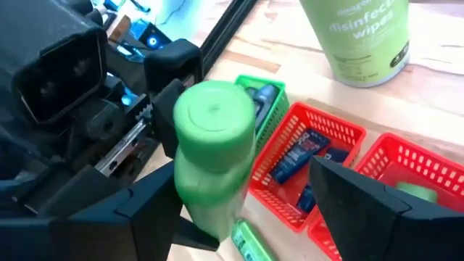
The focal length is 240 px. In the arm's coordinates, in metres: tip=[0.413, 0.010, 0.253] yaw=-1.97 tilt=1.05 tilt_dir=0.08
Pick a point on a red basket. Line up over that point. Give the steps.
Red basket: pixel (278, 196)
Going straight down, the gripper lands at: (373, 228)
Gap right in the image ≈ -0.120 m
Gap up in the image ≈ 0.056 m
Image right, in the arm's axes = (cos(yaw), sin(yaw)) = (cos(-1.97), sin(-1.97)) = (-0.389, -0.921)
Image up, in the arm's axes = (-sin(yaw), cos(yaw)) = (0.921, -0.389)
Move = gap right × image right + gap up × image up = -0.120 × (-0.389, -0.921) + 0.056 × (0.921, -0.389) = (0.098, 0.089) m
New position = tip + move = (0.413, 0.010) + (0.098, 0.089) = (0.511, 0.099) m
Length of the move = √(0.098² + 0.089²) = 0.132 m
Lined up before moving (within 0.02 m)? 0.132 ≥ 0.02, so no
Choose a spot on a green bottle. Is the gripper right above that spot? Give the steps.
Green bottle: pixel (214, 107)
Going straight down, the gripper lands at: (373, 228)
Gap right in the image ≈ 0.018 m (measured in the arm's xy plane; from this camera angle, the point appears left of the landing spot)
Gap up in the image ≈ 0.002 m
Image right, in the arm's axes = (cos(yaw), sin(yaw)) = (cos(-1.97), sin(-1.97)) = (-0.389, -0.921)
Image up, in the arm's axes = (-sin(yaw), cos(yaw)) = (0.921, -0.389)
Move = gap right × image right + gap up × image up = 0.018 × (-0.389, -0.921) + 0.002 × (0.921, -0.389) = (-0.005, -0.017) m
New position = tip + move = (0.413, 0.010) + (-0.005, -0.017) = (0.408, -0.007) m
Length of the move = √((-0.005)² + (-0.017)²) = 0.018 m
Lined up (within 0.02 m)? 0.018 < 0.02, so yes
